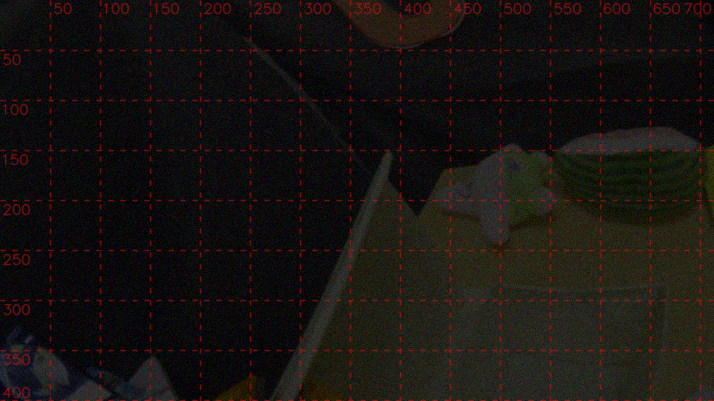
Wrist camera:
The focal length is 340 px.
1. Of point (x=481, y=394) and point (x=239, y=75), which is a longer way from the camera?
point (x=239, y=75)
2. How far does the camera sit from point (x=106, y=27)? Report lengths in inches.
23.7
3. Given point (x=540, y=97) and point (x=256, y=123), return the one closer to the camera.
point (x=540, y=97)
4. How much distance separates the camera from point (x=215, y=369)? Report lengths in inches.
33.1
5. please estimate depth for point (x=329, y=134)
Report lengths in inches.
38.0
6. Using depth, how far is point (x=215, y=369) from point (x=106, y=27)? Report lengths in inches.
46.4
